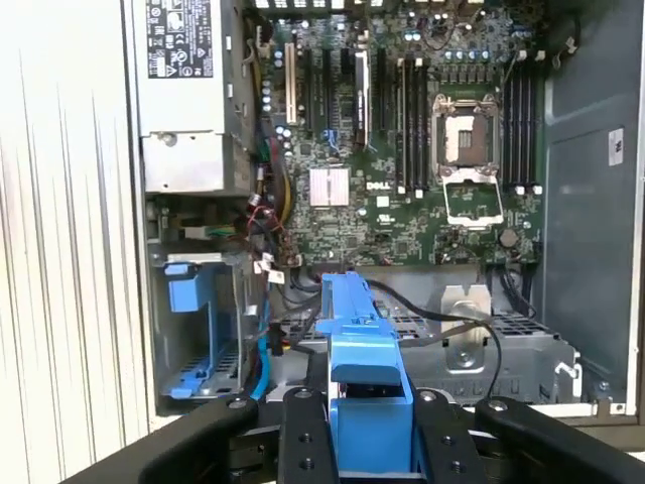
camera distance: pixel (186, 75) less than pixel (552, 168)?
Yes

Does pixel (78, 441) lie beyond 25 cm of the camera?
Yes

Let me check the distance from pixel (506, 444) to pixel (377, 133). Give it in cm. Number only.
40.1

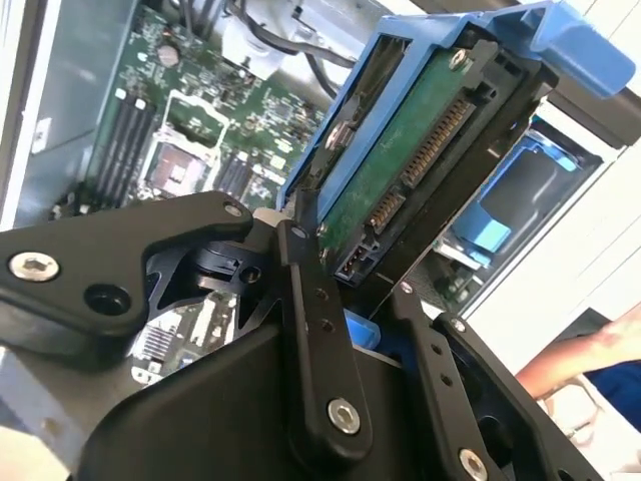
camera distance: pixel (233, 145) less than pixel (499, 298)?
Yes

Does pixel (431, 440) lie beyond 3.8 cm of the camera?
Yes

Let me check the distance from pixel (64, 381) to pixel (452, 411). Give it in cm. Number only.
7.0

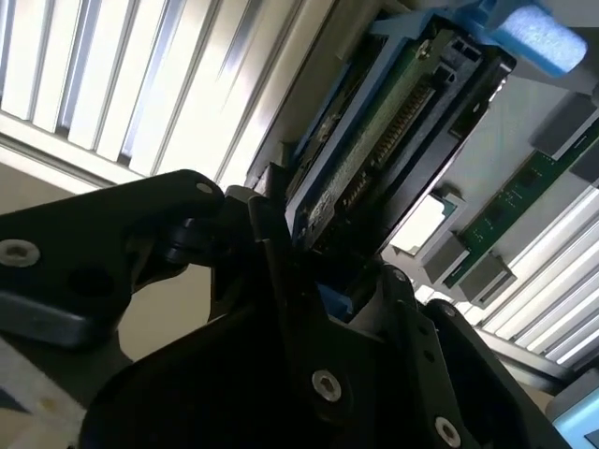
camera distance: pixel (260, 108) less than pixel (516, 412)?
No

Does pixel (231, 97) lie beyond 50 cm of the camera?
No

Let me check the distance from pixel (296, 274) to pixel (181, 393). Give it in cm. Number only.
3.9

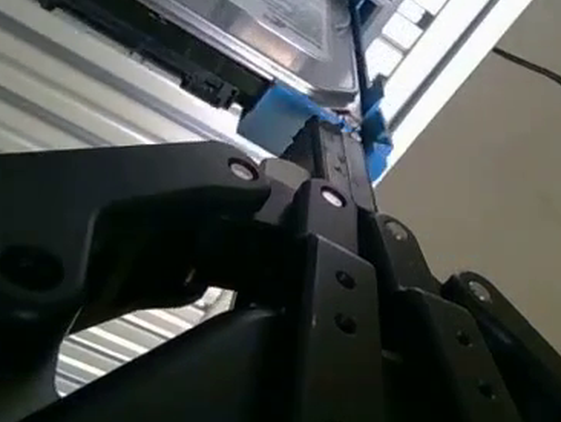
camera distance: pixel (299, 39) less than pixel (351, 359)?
No

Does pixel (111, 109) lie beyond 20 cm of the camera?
Yes

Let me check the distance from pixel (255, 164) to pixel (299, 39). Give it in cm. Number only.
8.9

